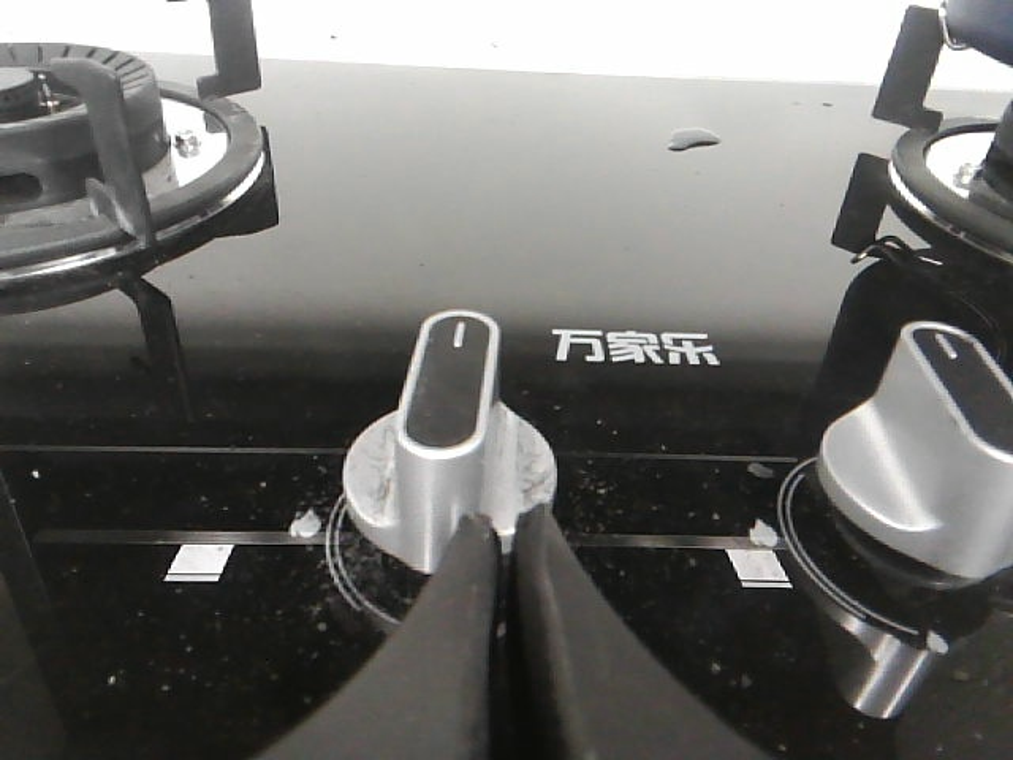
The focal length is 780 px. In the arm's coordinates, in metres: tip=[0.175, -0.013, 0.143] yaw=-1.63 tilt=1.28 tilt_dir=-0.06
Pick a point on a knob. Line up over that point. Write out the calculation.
Knob: at (448, 458)
Spot straight below the gripper: (497, 693)
Gap right in the picture ≈ -0.009 m
Gap up in the picture ≈ 0.018 m
Picture right, in the arm's axes = (cos(yaw), sin(yaw)) = (cos(-1.63), sin(-1.63)) = (-0.059, -0.998)
Picture up, in the arm's axes = (-sin(yaw), cos(yaw)) = (0.998, -0.059)
Move = gap right · picture right + gap up · picture up = -0.009 · (-0.059, -0.998) + 0.018 · (0.998, -0.059) = (0.018, 0.008) m
Goal = tip + move = (0.175, -0.013) + (0.018, 0.008) = (0.193, -0.005) m
Length of the move = √(0.018² + 0.008²) = 0.01970 m
Lined up before the move (within 0.02 m)? 0.01970 < 0.02, so yes
